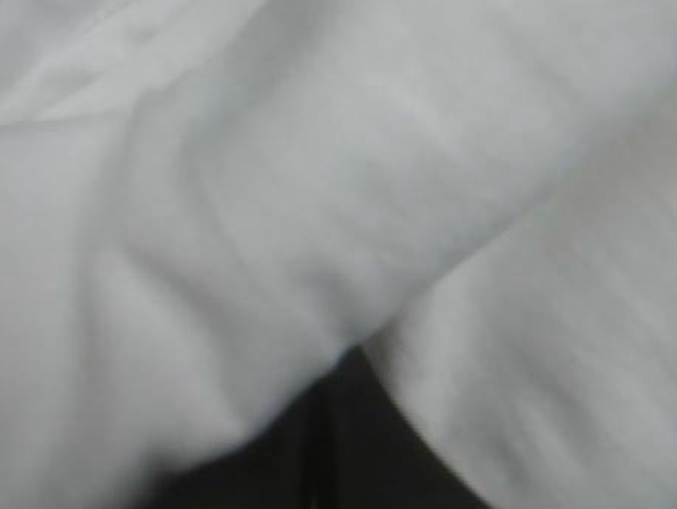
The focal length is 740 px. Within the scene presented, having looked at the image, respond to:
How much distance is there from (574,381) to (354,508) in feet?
0.174

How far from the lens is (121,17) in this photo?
10.7 centimetres

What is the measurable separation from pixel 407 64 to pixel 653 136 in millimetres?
55

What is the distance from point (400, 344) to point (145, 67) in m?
0.055

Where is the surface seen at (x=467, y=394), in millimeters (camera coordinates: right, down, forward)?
(19, 21, 115)

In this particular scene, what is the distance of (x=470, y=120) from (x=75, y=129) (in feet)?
0.178

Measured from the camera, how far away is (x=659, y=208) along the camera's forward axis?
11.8 cm

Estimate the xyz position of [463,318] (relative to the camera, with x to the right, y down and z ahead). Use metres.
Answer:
(0.019, 0.010, 0.114)

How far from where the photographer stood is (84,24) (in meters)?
0.107

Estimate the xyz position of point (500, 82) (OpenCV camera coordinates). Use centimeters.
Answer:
(1.8, -1.9, 8.2)

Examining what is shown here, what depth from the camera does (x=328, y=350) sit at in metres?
0.095

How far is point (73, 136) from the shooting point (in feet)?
0.328

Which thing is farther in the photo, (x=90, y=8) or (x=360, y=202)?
(x=90, y=8)

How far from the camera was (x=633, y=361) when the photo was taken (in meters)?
0.114

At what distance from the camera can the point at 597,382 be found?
11.4cm

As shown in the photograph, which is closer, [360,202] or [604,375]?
[360,202]

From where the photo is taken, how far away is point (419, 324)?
0.113 metres

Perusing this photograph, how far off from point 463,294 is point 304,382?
0.102ft

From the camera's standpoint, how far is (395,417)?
0.092 m

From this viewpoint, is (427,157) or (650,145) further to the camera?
(650,145)
